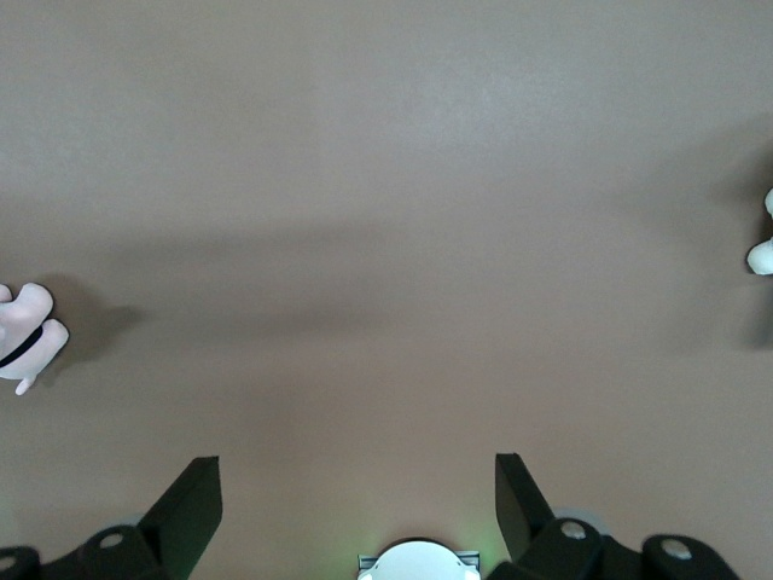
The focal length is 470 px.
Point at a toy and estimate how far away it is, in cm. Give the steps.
Pixel: (33, 338)
Edges: (34, 284), (34, 381)
Size in pixels = 381 - 284 = 97 px
Actual size ≈ 13.1 cm
Distance = focal length · actual size / size in pixels = 470 · 13.1 / 97 = 63.5 cm
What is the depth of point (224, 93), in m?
0.54
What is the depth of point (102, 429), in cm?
66.7
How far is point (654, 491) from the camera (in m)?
0.68
